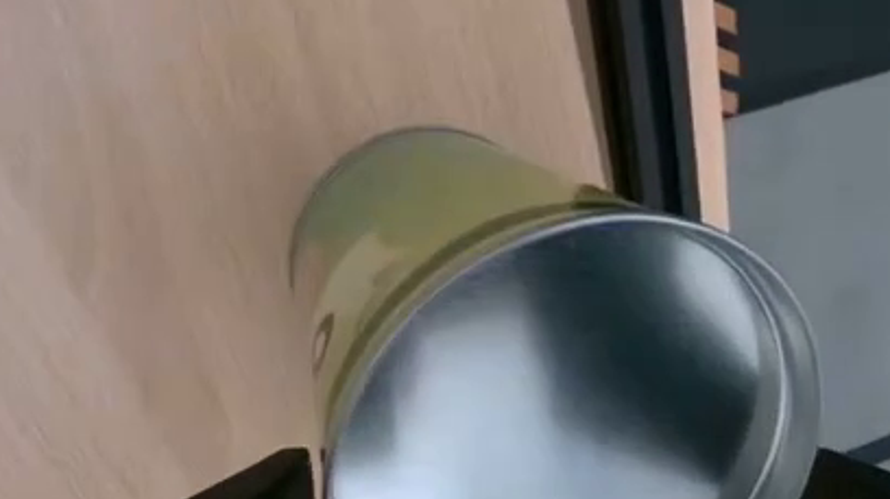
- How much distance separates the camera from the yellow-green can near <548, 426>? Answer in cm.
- From the viewpoint of this photo, the yellow-green can near <548, 426> is 12.8 centimeters away.
